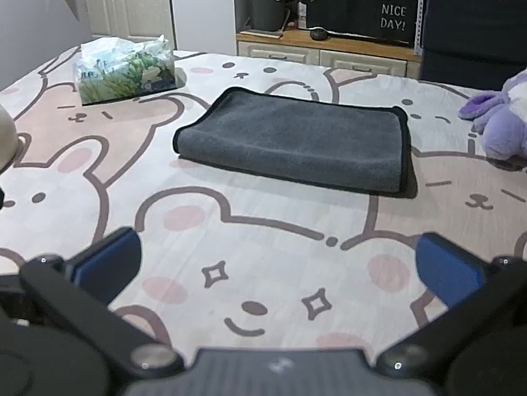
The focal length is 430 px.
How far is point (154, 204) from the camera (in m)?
0.484
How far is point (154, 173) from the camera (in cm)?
53.3
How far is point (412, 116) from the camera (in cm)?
65.0
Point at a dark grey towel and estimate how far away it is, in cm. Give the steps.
Pixel: (357, 148)
Edges: (188, 125), (409, 152)
Apparent span = √((409 - 188)² + (152 - 125)²) = 223 px
Physical span ≈ 30.4 cm
Depth = focal length × physical span / apparent span = 430 × 30.4 / 223 = 58.6 cm
